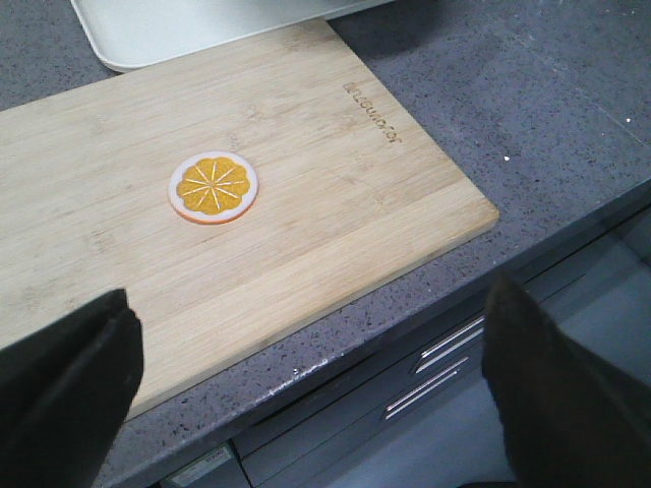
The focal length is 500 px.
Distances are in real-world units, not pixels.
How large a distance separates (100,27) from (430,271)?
0.35 m

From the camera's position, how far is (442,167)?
34.7cm

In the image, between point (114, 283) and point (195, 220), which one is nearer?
point (114, 283)

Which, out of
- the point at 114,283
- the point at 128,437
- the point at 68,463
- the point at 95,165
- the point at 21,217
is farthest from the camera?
the point at 95,165

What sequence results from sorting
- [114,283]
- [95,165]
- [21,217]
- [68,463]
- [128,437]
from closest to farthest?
[68,463] < [128,437] < [114,283] < [21,217] < [95,165]

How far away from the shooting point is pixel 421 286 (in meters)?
0.31

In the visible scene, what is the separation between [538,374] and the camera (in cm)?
8.7

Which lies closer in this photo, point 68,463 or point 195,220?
point 68,463

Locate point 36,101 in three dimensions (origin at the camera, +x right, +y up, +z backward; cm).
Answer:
(-20.8, 8.6, -36.0)

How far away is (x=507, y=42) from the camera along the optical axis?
44.9 cm

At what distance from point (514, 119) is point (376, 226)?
160 millimetres

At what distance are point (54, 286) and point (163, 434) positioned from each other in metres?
0.10

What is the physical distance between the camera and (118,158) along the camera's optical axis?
33.7 cm

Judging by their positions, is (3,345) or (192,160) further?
(192,160)

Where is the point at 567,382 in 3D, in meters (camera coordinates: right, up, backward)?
(0.038, -0.026, -0.080)

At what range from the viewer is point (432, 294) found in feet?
1.00

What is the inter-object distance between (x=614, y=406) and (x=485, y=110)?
35.8cm

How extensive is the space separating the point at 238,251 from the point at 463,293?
145 millimetres

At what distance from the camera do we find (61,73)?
1.311ft

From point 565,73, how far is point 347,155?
21.8 centimetres

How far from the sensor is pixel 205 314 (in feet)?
0.92

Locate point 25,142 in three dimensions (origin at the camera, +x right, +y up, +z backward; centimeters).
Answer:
(-20.2, 5.3, -33.9)

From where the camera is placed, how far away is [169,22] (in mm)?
441
